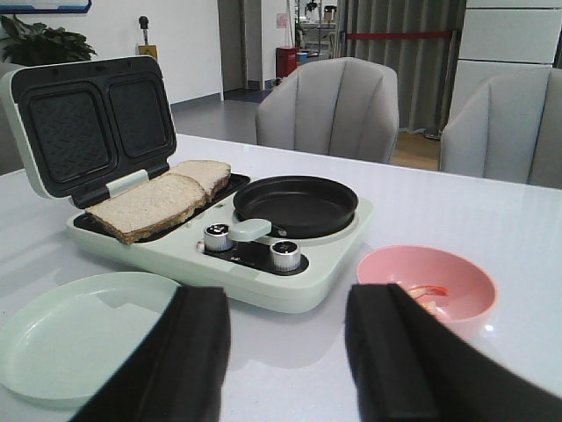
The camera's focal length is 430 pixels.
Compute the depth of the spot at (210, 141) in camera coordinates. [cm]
110.3cm
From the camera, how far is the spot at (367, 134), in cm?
132.5cm
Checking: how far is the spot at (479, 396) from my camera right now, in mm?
61mm
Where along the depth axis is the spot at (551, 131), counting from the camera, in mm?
1152mm
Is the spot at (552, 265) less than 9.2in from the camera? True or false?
False
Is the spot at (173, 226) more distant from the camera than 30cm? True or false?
True
